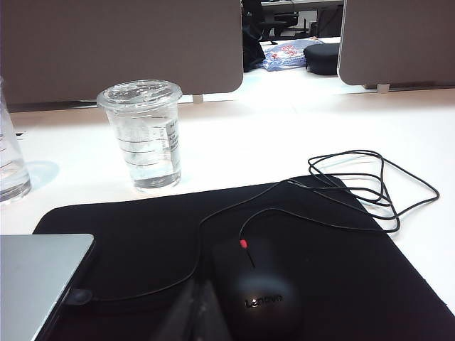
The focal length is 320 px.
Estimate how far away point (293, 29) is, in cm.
339.8
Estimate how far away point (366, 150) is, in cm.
47.2
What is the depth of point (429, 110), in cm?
60.8
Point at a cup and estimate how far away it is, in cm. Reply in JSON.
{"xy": [139, 108], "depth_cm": 35.0}
